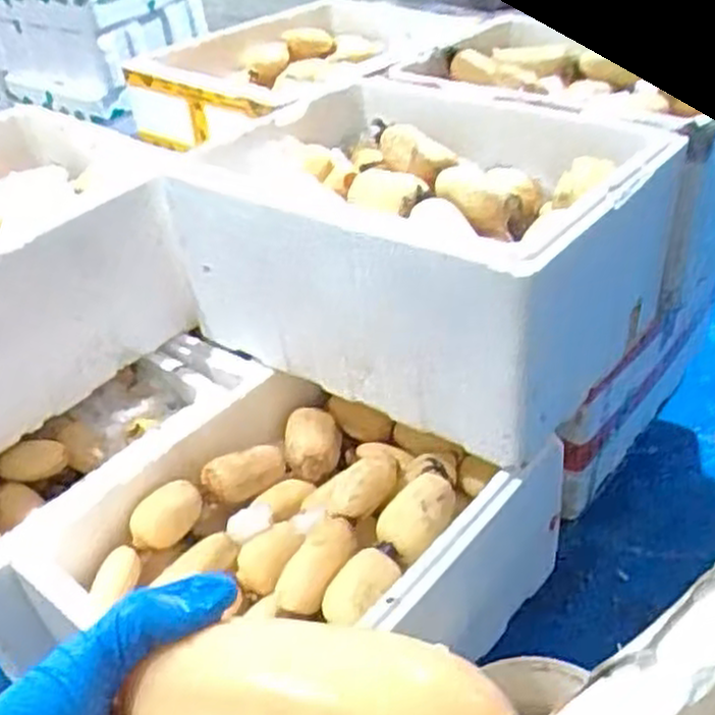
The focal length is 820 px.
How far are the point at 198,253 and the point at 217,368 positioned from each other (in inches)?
7.87

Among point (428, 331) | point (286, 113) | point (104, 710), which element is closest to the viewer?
point (104, 710)

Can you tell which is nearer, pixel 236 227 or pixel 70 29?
pixel 236 227

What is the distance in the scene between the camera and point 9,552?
1079 millimetres

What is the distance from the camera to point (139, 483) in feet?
3.80

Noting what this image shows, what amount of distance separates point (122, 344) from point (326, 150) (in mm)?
454

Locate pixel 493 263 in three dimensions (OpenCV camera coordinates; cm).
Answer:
(15.0, -10.4, 90.7)

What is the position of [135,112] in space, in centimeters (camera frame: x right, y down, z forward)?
(-53.7, -59.3, 200.0)

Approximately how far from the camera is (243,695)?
25.9 centimetres

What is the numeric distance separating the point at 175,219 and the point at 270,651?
99.0 cm

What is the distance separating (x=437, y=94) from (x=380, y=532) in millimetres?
647

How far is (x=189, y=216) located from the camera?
1.18m

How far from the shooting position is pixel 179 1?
7.699 feet

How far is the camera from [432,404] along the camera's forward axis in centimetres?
108.5

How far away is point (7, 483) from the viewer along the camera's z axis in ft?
4.08

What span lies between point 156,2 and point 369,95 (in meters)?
1.43

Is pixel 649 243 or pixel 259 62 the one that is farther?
pixel 259 62

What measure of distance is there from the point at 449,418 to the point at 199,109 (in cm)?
85.3

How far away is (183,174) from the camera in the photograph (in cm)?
118.5

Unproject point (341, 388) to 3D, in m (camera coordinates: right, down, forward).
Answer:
(-0.023, 0.045, 1.184)

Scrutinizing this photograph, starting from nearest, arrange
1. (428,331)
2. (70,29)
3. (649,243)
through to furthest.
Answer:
(428,331) < (649,243) < (70,29)

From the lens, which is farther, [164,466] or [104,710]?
[164,466]

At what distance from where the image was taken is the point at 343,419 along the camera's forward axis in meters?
1.25
